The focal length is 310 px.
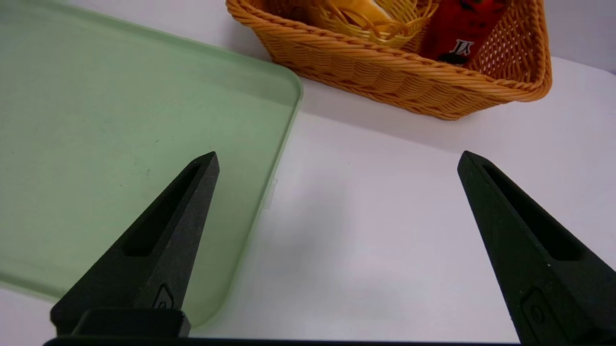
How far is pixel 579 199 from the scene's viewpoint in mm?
322

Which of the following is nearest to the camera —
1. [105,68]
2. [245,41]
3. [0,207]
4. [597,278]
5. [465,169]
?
[597,278]

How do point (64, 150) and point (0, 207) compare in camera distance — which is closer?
point (0, 207)

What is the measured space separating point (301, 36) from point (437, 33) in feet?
0.460

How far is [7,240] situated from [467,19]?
16.54 inches

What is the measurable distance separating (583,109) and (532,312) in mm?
439

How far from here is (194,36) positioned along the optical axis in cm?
35.7

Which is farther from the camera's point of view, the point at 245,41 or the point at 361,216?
the point at 245,41

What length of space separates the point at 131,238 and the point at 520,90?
0.303 meters

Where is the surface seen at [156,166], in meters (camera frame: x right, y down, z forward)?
(-0.138, -0.008, 0.279)

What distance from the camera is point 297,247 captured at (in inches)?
10.38

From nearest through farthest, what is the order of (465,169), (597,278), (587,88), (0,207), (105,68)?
(597,278)
(465,169)
(0,207)
(105,68)
(587,88)

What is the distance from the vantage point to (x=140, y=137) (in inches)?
11.40

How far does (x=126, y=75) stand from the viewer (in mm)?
319

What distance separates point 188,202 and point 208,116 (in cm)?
24.0

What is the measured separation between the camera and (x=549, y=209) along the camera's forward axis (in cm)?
31.3

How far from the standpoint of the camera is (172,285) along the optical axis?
0.255 feet

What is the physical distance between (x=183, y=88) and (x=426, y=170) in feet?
0.861

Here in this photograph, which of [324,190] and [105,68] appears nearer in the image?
[324,190]

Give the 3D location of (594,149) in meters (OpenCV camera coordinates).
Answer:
(0.329, -0.030, 0.358)

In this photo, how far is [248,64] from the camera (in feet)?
1.121

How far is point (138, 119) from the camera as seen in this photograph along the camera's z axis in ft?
0.977

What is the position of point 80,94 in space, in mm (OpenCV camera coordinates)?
(-225, -79, 302)
